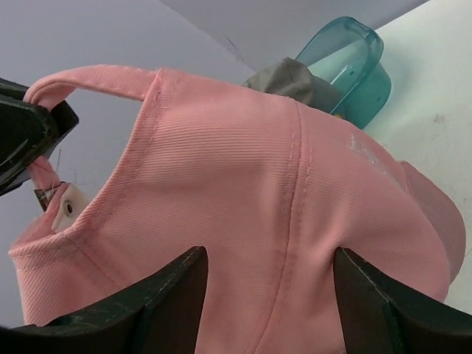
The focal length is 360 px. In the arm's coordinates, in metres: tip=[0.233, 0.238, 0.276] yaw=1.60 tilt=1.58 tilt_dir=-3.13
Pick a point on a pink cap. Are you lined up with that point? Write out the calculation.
Pink cap: pixel (247, 174)
Spot straight below the gripper: (286, 260)
Offset right in the picture ≈ 0.014 m, after correcting for the viewing angle (in raw pixels, the point is left of the landing spot)
Offset up in the picture ≈ 0.022 m
Picture right, in the arm's axes = (cos(yaw), sin(yaw)) = (cos(1.60), sin(1.60)) = (-0.029, 1.000)
Picture up, in the arm's axes = (-sin(yaw), cos(yaw)) = (-1.000, -0.029)
Move = offset right × picture right + offset up × picture up = 0.014 × (-0.029, 1.000) + 0.022 × (-1.000, -0.029) = (-0.022, 0.013) m
New position = tip + move = (0.233, 0.238) + (-0.022, 0.013) = (0.211, 0.251) m
Distance to move = √((-0.022)² + 0.013²) = 0.026 m
Lined up (within 0.02 m)? 0.026 ≥ 0.02, so no
